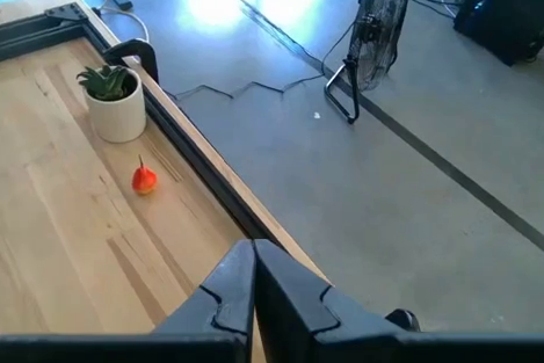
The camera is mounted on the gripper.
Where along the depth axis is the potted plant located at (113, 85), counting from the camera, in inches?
19.0
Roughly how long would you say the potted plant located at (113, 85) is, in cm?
10.1
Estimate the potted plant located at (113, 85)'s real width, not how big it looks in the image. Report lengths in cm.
7.0
